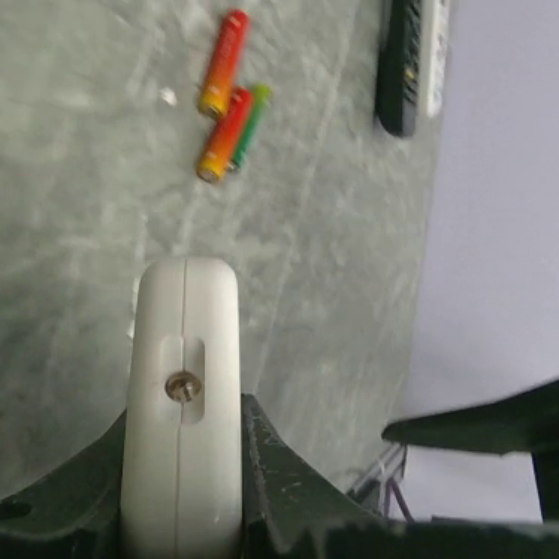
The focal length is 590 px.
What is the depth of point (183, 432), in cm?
8.6
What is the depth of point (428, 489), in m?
0.80
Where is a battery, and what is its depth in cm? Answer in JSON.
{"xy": [217, 88], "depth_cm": 22.2}
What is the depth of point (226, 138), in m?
0.23
